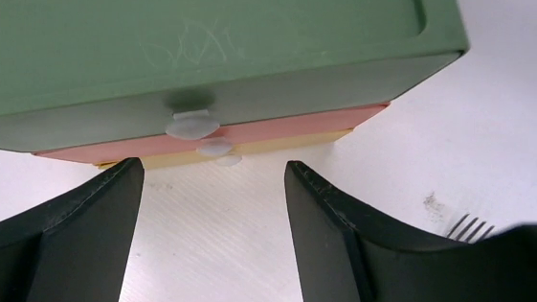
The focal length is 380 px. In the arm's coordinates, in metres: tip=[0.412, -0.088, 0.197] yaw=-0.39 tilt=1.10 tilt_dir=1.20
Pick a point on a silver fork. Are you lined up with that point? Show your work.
Silver fork: pixel (461, 233)
Where the gripper would land if lowered vertically: (228, 189)
Error right in the picture ~ 0.191 m
Error up in the picture ~ -0.035 m
Picture right, in the arm's axes = (cos(yaw), sin(yaw)) = (cos(-0.39), sin(-0.39)) = (0.925, -0.380)
Picture up, in the arm's axes = (-sin(yaw), cos(yaw)) = (0.380, 0.925)
Move = error right * picture right + error up * picture up = 0.191 * (0.925, -0.380) + (-0.035) * (0.380, 0.925) = (0.163, -0.105) m
Goal = tip + move = (0.412, -0.088) + (0.163, -0.105) = (0.575, -0.193) m
Distance to move = sqrt(0.163**2 + (-0.105)**2) = 0.194 m
Lined up (within 0.02 m)? 0.194 >= 0.02, so no
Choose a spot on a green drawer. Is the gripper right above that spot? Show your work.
Green drawer: pixel (93, 13)
Where the gripper would land if lowered vertically: (228, 189)
Error right in the picture ~ -0.037 m
Error up in the picture ~ 0.046 m
Picture right, in the arm's axes = (cos(yaw), sin(yaw)) = (cos(-0.39), sin(-0.39)) = (0.925, -0.380)
Picture up, in the arm's axes = (-sin(yaw), cos(yaw)) = (0.380, 0.925)
Move = error right * picture right + error up * picture up = -0.037 * (0.925, -0.380) + 0.046 * (0.380, 0.925) = (-0.017, 0.057) m
Goal = tip + move = (0.412, -0.088) + (-0.017, 0.057) = (0.395, -0.031) m
Distance to move = sqrt((-0.017)**2 + 0.057**2) = 0.059 m
Lined up (within 0.02 m)? 0.059 >= 0.02, so no
